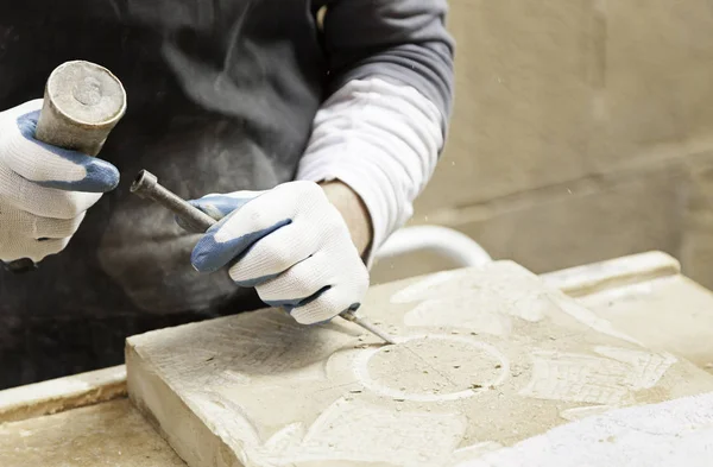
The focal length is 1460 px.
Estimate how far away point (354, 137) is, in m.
1.151
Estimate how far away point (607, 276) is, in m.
1.259
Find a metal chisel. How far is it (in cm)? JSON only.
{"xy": [207, 222], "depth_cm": 98.5}
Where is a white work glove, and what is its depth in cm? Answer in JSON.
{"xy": [285, 250], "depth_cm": 98.5}
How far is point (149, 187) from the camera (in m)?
0.950
